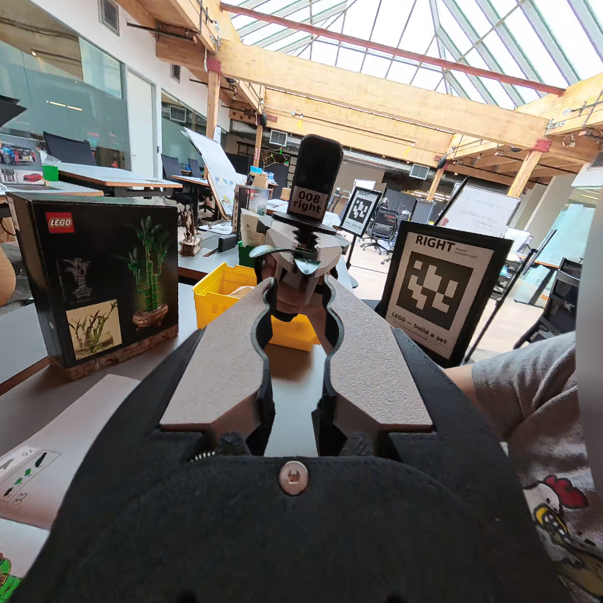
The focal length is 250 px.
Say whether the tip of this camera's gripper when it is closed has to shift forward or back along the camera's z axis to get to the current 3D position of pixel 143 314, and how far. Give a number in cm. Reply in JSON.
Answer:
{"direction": "forward", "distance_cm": 30.0}

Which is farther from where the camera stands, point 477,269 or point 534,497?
point 477,269

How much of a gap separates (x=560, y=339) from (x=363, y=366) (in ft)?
1.241

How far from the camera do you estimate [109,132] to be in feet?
15.456

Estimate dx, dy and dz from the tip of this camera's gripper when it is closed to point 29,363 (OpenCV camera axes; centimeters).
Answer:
(-43.1, 11.3, 24.9)

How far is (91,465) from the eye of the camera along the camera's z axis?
0.184 ft

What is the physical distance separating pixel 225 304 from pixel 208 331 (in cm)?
46.4

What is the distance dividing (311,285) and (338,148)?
147 millimetres

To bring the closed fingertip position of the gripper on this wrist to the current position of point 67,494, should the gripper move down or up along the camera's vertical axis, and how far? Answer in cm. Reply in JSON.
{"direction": "down", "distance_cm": 5.4}

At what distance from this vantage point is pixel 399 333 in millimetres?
92

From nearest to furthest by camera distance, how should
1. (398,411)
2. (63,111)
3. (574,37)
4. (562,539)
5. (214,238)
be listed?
(398,411) → (562,539) → (214,238) → (63,111) → (574,37)

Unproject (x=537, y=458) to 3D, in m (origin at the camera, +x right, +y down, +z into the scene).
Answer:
(0.262, 0.174, 0.280)

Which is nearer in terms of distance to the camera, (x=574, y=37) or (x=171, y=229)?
(x=171, y=229)

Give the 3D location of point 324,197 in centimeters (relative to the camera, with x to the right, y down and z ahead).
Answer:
(2.5, -11.7, 28.3)

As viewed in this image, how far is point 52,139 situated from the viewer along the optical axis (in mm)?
2476

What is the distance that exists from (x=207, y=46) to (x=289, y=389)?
696.7 centimetres

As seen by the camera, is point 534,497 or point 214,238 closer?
point 534,497

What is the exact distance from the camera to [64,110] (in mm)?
3865

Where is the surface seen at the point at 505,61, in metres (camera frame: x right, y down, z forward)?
(3.960, -4.668, 4.912)

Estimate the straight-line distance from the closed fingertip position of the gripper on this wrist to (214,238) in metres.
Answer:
1.210

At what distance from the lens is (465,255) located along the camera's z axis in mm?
536

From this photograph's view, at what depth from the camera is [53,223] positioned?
0.307 meters

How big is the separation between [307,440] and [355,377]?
0.361 m

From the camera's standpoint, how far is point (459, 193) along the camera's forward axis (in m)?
0.698

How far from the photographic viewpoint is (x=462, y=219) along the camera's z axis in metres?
3.433

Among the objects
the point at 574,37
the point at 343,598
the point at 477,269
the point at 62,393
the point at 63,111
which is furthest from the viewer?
the point at 574,37

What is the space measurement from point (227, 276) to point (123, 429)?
688mm
